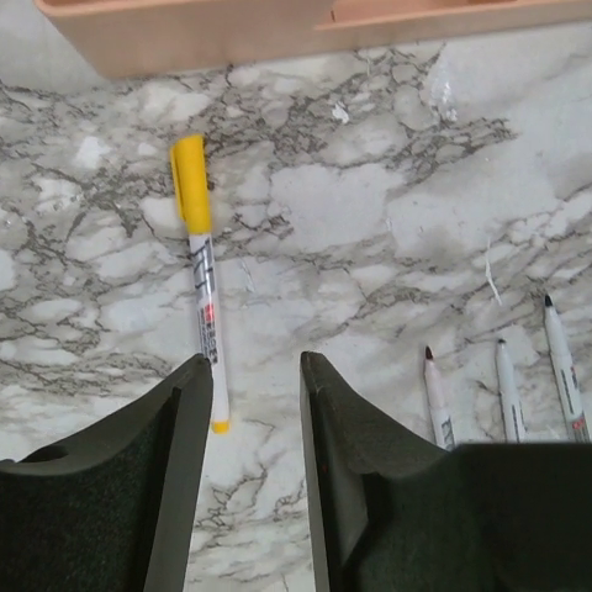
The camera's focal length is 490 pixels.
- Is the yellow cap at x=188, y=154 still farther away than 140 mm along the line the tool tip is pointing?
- No.
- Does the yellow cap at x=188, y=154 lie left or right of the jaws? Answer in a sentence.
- In the photo, the yellow cap at x=188, y=154 is found to the left of the gripper.
